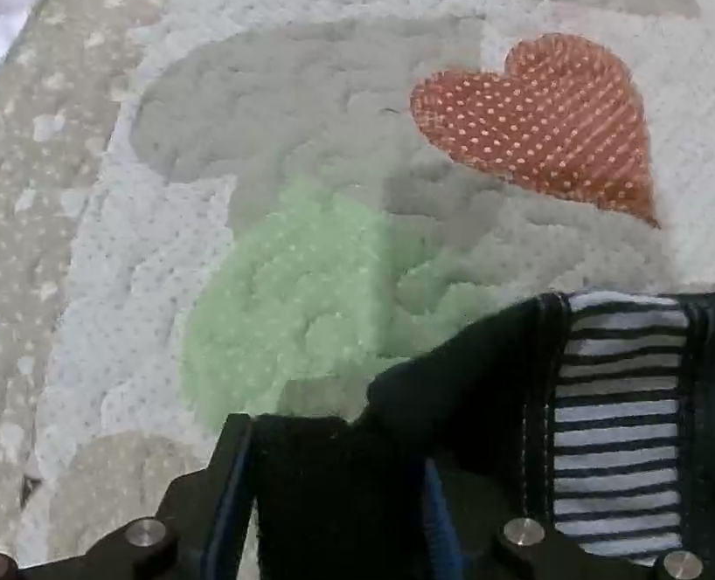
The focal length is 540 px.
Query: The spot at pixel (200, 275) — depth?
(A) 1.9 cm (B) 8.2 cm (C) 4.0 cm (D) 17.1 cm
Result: D
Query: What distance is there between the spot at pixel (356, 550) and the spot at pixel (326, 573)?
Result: 0.9 cm
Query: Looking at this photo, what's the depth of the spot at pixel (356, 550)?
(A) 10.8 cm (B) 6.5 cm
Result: A
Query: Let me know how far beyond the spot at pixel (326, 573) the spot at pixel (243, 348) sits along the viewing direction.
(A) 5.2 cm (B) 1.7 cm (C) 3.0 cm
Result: A
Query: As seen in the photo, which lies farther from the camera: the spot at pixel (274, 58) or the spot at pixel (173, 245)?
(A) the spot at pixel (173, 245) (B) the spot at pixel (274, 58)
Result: B
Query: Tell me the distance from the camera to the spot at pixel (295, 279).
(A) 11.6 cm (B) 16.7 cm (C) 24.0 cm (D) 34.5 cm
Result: B
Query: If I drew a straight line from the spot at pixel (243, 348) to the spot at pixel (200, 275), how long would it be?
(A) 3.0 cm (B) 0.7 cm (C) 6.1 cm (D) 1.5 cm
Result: A
